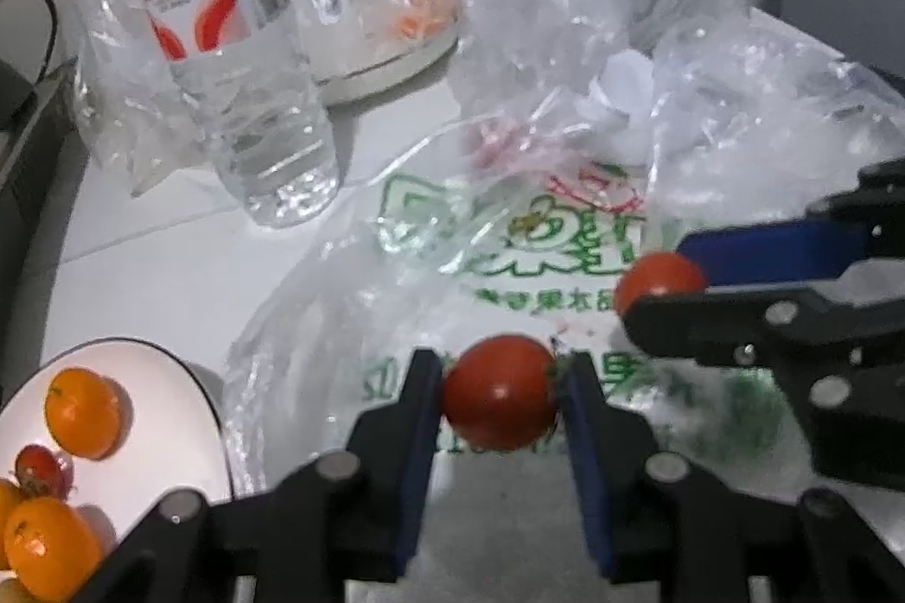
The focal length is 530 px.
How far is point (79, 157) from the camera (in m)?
0.401
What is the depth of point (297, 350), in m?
0.167
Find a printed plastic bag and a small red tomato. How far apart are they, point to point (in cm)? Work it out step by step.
Printed plastic bag: pixel (502, 240), depth ≈ 24.8 cm
Small red tomato: pixel (497, 391), depth ≈ 10.8 cm
Gap in the image plane ≈ 3.0 cm
Depth gap = 24.8 − 10.8 = 14.0 cm
Straight-line distance = √(gap in the image plane² + depth gap²) = √(3.0² + 14.0²) = 14.3 cm
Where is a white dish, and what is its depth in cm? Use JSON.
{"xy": [379, 71], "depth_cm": 32.9}
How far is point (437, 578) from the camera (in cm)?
14.4
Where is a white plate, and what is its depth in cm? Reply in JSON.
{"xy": [165, 394], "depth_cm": 18.2}
